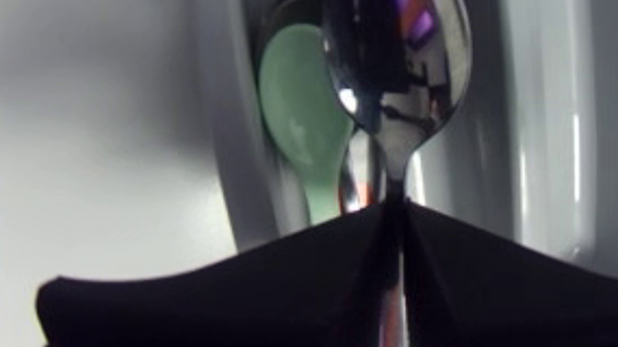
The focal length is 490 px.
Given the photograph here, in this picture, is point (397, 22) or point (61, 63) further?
point (61, 63)

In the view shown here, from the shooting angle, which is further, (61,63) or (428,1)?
(61,63)

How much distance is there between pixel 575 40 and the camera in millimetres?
131

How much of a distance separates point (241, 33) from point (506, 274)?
0.233 feet

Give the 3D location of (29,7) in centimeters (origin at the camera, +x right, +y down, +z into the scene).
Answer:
(-8.1, -4.2, 11.8)

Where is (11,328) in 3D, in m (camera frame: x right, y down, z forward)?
(-0.106, 0.058, 0.145)

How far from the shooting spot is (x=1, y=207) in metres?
0.133

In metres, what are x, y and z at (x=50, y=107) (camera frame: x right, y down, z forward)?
(-0.075, -0.015, 0.127)

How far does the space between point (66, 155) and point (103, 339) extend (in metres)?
0.103

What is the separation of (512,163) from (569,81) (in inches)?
1.88

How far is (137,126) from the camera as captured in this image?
0.436 feet

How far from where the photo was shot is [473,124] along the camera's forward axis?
122 millimetres

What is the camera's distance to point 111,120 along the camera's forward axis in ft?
0.431

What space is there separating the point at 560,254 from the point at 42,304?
159 mm

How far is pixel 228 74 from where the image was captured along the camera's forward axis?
0.101 metres

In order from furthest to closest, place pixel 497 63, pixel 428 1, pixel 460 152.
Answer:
pixel 460 152, pixel 497 63, pixel 428 1

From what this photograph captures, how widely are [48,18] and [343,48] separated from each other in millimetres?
88

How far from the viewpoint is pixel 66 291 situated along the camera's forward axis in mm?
45

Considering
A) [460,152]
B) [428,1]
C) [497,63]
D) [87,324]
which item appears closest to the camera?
[87,324]

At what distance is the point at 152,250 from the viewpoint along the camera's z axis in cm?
14.4

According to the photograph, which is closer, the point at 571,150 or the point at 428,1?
the point at 428,1

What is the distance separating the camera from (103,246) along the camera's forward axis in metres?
0.141

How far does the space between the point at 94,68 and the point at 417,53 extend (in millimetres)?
90
